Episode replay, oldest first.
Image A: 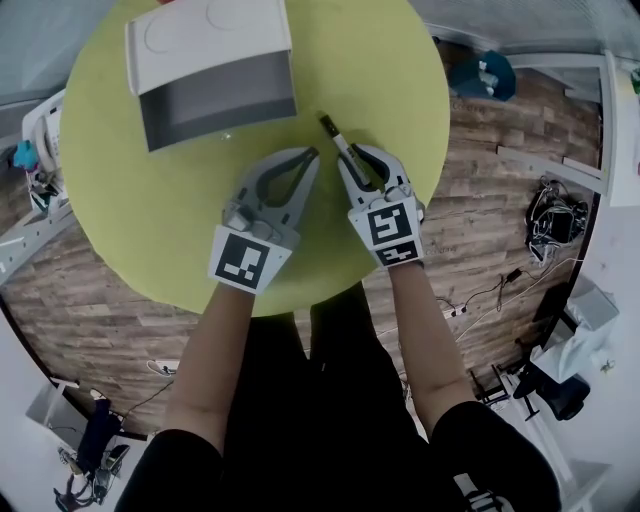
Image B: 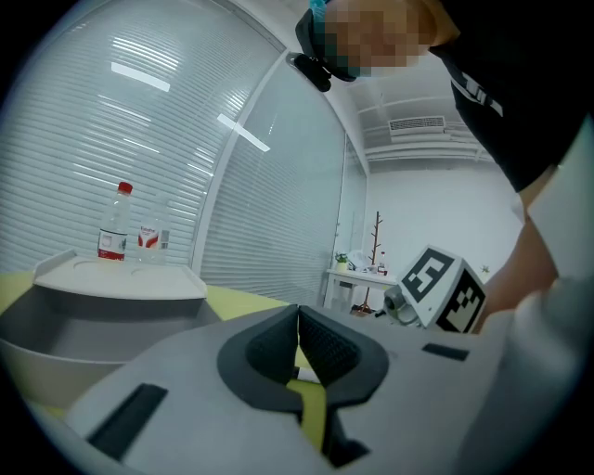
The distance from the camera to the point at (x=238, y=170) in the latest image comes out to 56.7 cm.
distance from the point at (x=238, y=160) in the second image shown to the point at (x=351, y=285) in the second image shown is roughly 121.9 cm
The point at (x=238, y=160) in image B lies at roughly 56.0 cm from the camera.
